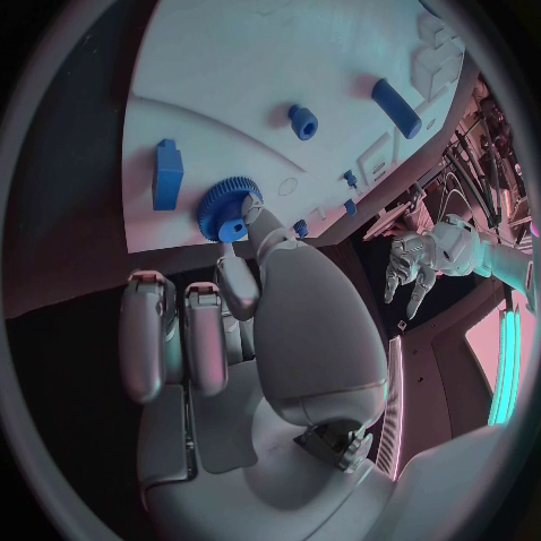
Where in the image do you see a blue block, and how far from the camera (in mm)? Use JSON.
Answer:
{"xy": [170, 173], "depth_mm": 54}

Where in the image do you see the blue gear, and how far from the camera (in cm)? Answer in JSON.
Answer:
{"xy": [224, 209], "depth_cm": 11.3}

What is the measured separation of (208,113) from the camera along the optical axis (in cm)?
5.1

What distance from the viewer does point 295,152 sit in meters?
0.10

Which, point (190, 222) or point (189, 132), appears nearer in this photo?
point (189, 132)

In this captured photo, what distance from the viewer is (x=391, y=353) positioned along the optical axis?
1911 mm

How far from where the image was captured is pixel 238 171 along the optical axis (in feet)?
0.34

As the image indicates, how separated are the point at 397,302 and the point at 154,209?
317.0 cm

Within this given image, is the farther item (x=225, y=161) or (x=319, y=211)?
(x=319, y=211)

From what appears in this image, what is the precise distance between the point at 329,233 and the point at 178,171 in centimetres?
45.0

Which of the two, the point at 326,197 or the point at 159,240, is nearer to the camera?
the point at 159,240

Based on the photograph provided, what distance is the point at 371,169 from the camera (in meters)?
0.18

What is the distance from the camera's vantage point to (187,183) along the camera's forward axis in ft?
0.29

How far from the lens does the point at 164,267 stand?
0.534 ft

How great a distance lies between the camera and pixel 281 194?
15.8 cm

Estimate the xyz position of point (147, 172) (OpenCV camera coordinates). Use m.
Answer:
(-0.072, -0.047, 0.065)

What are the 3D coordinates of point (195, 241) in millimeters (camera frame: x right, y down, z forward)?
(-82, -25, 154)

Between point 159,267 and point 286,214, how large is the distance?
0.577 ft

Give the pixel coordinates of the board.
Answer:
[225,91]

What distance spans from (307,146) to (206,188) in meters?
0.08
